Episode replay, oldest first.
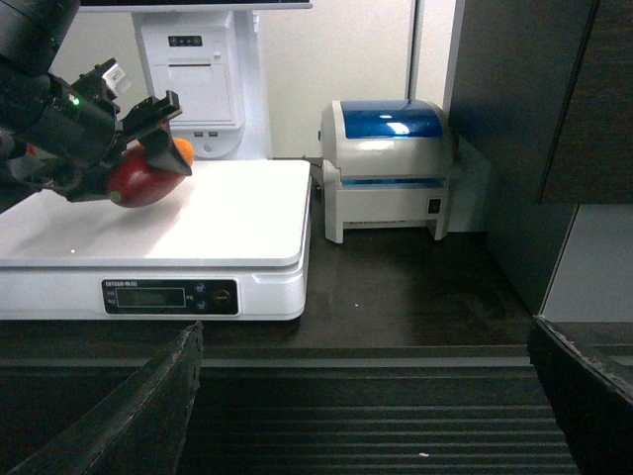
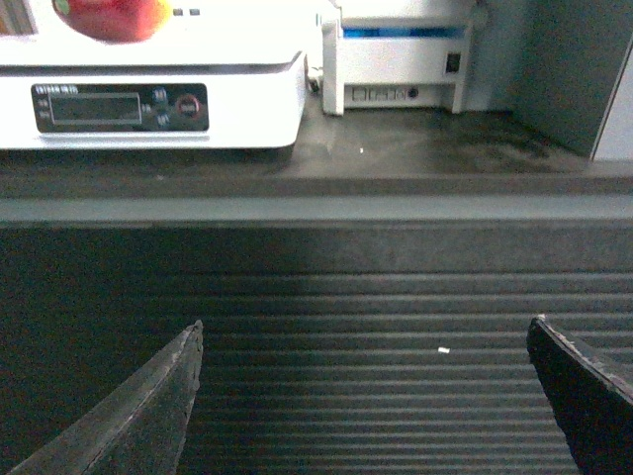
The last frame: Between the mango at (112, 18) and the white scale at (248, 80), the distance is 130 mm.
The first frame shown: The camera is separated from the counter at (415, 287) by 477 mm.
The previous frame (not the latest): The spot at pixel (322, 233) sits 591 mm from the camera.
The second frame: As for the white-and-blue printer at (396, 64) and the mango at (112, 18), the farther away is the white-and-blue printer.
